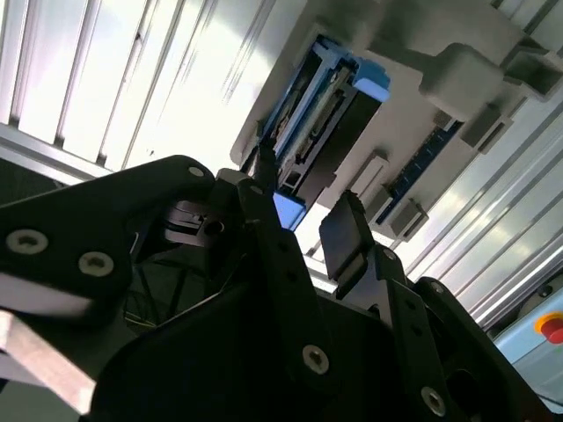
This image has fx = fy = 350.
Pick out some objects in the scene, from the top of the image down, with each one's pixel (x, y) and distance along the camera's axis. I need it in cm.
- blue and black module: [332, 96], 16.3 cm
- dark blue connector strip: [436, 141], 31.2 cm
- red emergency stop button: [551, 325], 40.2 cm

